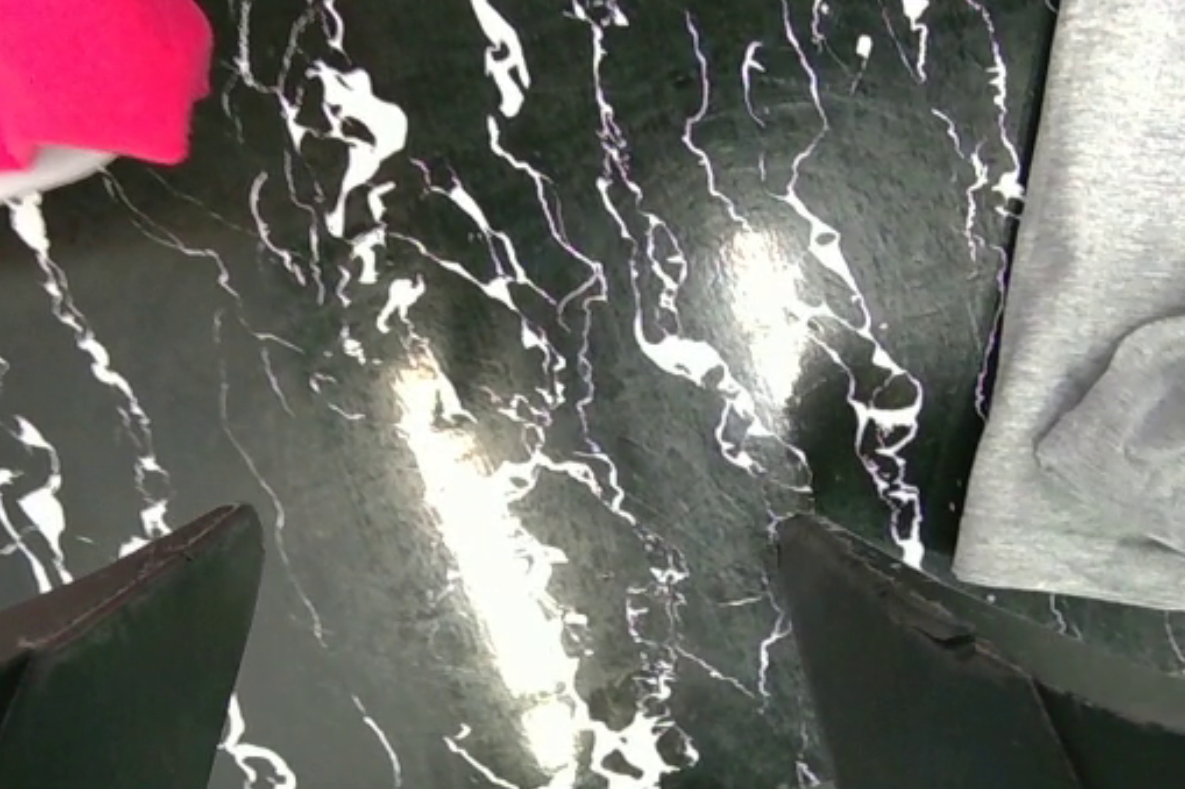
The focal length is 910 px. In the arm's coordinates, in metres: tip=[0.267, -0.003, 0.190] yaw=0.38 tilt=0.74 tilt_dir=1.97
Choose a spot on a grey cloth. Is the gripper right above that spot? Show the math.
Grey cloth: pixel (1120, 485)
Going straight down, the gripper lands at: (533, 410)
Gap right in the image ≈ 0.211 m
Gap up in the image ≈ -0.023 m
Image right, in the arm's axes = (cos(yaw), sin(yaw)) = (cos(0.38), sin(0.38)) = (0.929, 0.371)
Image up, in the arm's axes = (-sin(yaw), cos(yaw)) = (-0.371, 0.929)
Move = gap right · image right + gap up · image up = 0.211 · (0.929, 0.371) + (-0.023) · (-0.371, 0.929) = (0.205, 0.057) m
Target = tip + move = (0.267, -0.003) + (0.205, 0.057) = (0.472, 0.054) m
Length of the move = √(0.205² + 0.057²) = 0.213 m
Lined up (within 0.02 m)? 0.213 ≥ 0.02, so no
